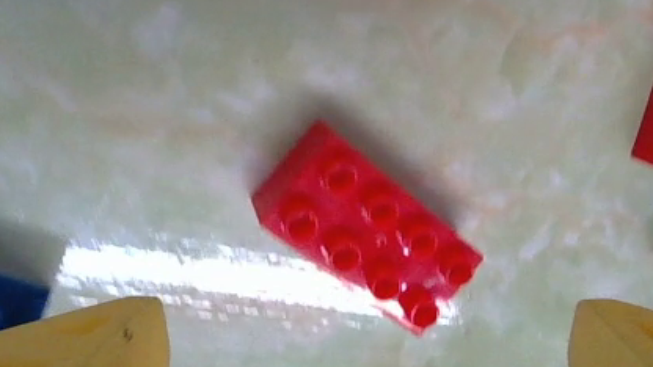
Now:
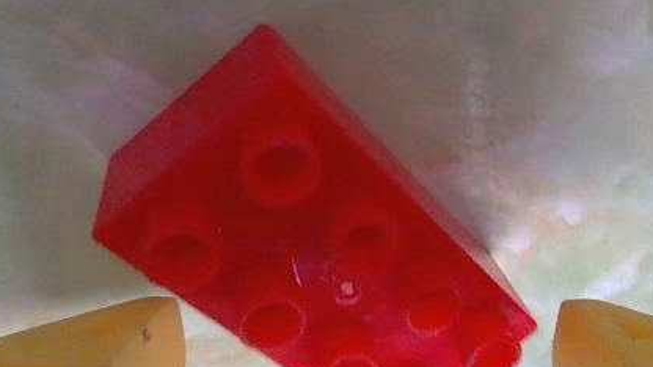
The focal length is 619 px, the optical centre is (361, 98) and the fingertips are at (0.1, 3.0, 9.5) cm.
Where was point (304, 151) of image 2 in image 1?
[349, 171]
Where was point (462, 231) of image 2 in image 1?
[436, 213]
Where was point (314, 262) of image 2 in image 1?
[361, 226]
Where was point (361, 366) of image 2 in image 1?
[391, 281]
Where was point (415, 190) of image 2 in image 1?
[405, 189]
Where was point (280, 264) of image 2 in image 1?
[344, 229]
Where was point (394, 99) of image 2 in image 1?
[388, 147]
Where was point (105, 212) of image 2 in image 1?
[264, 214]
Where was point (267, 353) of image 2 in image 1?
[343, 279]
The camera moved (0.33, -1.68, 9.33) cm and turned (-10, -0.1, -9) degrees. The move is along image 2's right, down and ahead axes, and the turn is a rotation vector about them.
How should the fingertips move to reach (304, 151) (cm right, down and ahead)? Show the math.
In image 1: (349, 171)
Lens distortion: small
With the camera's turn undone = (349, 171) rotated by (10, 0.1, 9) degrees = (347, 60)
Disparity in y = 60 − 151 = -91 px
Pixels from centre = 60 − 98 = -38 px
Depth = (focal length × move down − pixels from centre × move ahead) ÷ disparity = (619 × (-1.68) − (-38) × 9.33) ÷ (-91) = (-1039.92 − (-354.54)) ÷ (-91) = -685.38 ÷ (-91) = 7.5 cm
Right of the camera = (x − centre x) × depth ÷ focal length = (304 − 361) × 7.5 ÷ 619 = -0.7 cm
Down from the camera = (y − centre y) × depth ÷ focal length = (151 − 98) × 7.5 ÷ 619 = 0.6 cm
Offset = (right, down, depth) − fingertips = (-0.7, 0.6, 7.5) − (0.1, 3.0, 9.5) = (-0.8, -2.4, -2.0) cm
Between the fingers? no
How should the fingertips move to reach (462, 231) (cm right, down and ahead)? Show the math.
In image 1: (436, 213)
Lens distortion: small
With the camera's turn undone = (436, 213) rotated by (10, 0.1, 9) degrees = (426, 114)
Disparity in y = 114 − 231 = -117 px
Pixels from centre = 114 − 98 = 16 px
Depth = (focal length × move down − pixels from centre × move ahead) ÷ disparity = (619 × (-1.68) − 16 × 9.33) ÷ (-117) = (-1039.92 − 149.28) ÷ (-117) = -1189.2 ÷ (-117) = 10.2 cm
Right of the camera = (x − centre x) × depth ÷ focal length = (462 − 361) × 10.2 ÷ 619 = 1.7 cm
Down from the camera = (y − centre y) × depth ÷ focal length = (231 − 98) × 10.2 ÷ 619 = 2.2 cm
Offset = (right, down, depth) − fingertips = (1.7, 2.2, 10.2) − (0.1, 3.0, 9.5) = (1.6, -0.8, 0.7) cm
Between the fingers? maybe
